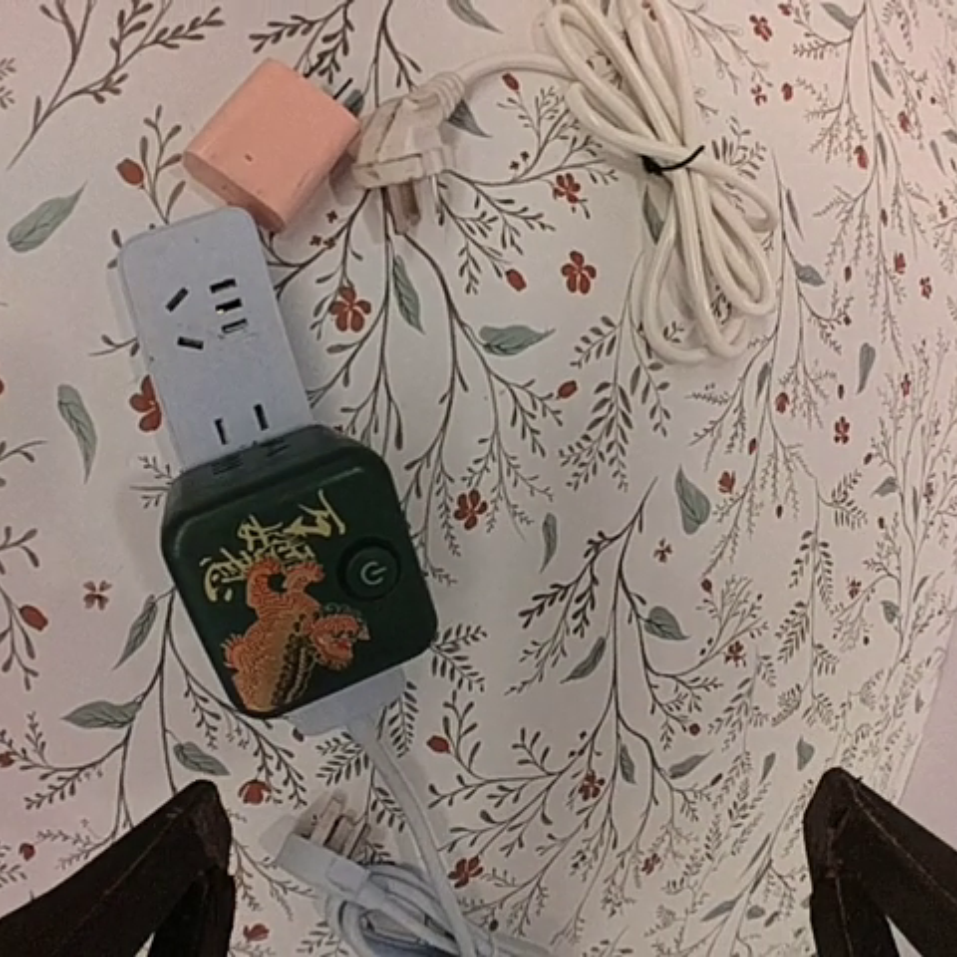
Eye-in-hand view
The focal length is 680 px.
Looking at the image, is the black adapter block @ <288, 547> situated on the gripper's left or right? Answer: left
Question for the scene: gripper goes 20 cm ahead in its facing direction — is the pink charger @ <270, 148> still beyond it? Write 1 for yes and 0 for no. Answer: 0
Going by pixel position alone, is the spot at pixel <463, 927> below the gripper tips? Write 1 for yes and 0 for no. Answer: 1
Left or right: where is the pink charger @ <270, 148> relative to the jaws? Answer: left
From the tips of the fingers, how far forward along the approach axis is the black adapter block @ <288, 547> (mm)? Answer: 63 mm
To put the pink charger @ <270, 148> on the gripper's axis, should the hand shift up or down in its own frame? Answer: up
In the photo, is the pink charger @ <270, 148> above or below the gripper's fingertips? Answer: above
